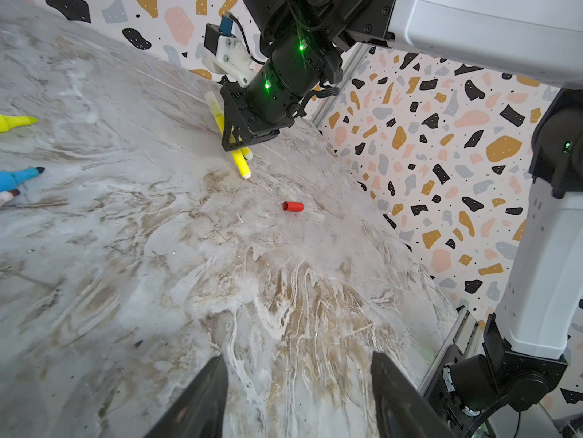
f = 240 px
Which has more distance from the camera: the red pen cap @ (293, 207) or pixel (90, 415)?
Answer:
Of pixel (90, 415) and the red pen cap @ (293, 207), the camera is farther from the red pen cap @ (293, 207).
